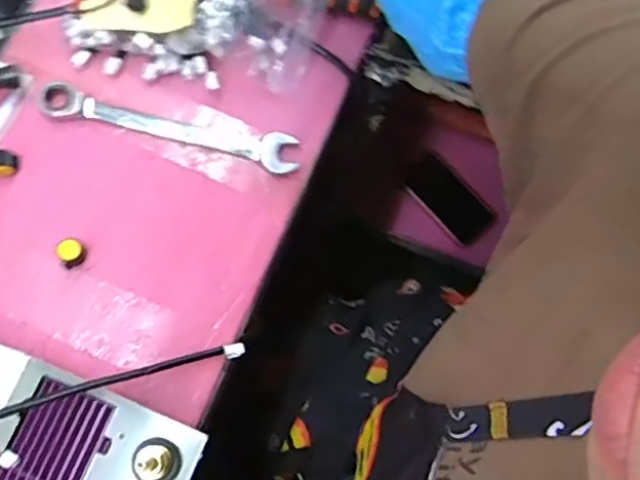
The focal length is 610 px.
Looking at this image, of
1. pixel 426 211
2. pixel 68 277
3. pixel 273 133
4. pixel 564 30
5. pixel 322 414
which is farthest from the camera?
pixel 426 211

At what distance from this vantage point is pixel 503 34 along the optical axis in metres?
0.321

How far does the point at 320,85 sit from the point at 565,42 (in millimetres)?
257

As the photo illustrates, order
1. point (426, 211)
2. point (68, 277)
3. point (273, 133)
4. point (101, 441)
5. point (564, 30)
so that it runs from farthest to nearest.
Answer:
point (426, 211)
point (273, 133)
point (68, 277)
point (101, 441)
point (564, 30)

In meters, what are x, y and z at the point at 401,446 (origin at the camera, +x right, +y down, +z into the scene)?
(0.045, 0.115, 0.345)

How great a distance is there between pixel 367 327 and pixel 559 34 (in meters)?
0.408

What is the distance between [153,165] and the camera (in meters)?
0.488

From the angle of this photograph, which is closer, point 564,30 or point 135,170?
point 564,30

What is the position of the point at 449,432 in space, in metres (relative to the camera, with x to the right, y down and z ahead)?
(0.063, 0.094, 0.304)

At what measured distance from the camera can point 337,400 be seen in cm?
61.0

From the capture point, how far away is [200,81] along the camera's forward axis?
1.678 ft

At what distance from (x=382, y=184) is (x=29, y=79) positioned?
1.843 feet

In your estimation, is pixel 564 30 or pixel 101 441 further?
pixel 101 441

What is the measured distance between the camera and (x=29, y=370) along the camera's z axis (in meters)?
0.419

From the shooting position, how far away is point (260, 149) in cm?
50.2

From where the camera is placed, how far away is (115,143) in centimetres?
48.8

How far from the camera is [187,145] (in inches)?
19.52

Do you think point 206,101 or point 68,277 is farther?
point 206,101

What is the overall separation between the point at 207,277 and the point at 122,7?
0.232 m

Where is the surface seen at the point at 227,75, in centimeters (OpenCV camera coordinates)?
(-7.8, -13.7, 50.5)

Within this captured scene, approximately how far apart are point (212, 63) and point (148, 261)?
175 mm

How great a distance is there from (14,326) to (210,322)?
14.7 cm

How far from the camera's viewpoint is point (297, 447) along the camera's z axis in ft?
1.985
